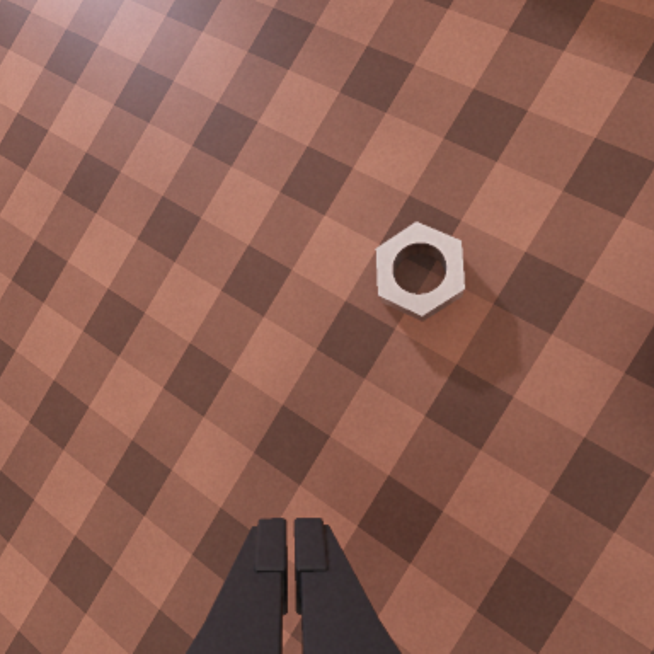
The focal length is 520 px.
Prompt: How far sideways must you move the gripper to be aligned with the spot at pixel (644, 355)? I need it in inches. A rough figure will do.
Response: right by 3 inches

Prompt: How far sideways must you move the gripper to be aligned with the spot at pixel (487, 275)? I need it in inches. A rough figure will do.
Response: right by 2 inches

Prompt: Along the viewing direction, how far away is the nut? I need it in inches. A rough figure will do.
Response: 5 inches

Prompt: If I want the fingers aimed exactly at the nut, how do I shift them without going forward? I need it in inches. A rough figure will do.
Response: right by 1 inch, up by 2 inches

